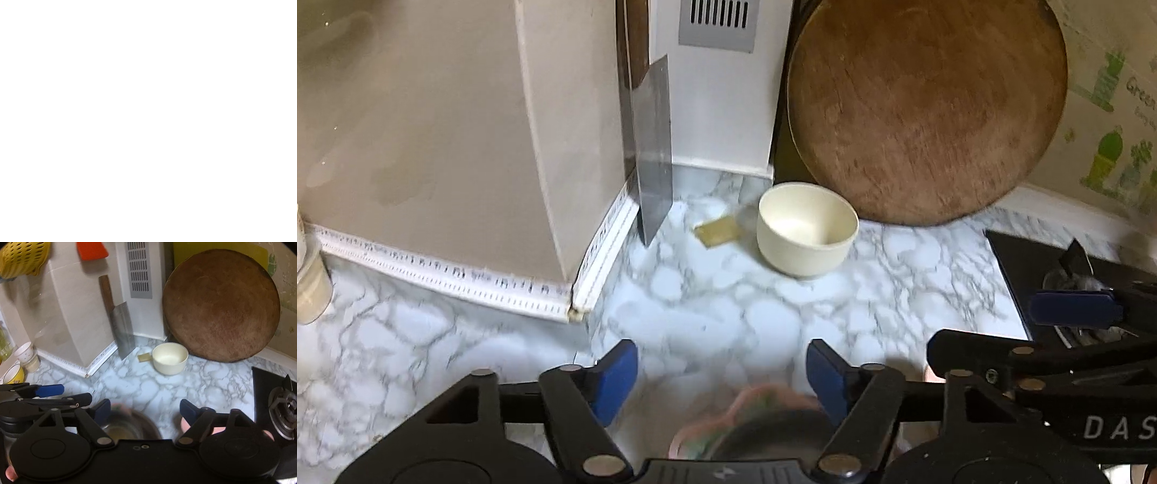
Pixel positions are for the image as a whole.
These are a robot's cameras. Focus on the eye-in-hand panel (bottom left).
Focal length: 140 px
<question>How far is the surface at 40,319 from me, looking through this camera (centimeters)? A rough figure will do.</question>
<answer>32</answer>
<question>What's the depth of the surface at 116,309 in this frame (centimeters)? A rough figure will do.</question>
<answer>39</answer>
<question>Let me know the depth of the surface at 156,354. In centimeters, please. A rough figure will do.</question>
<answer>44</answer>
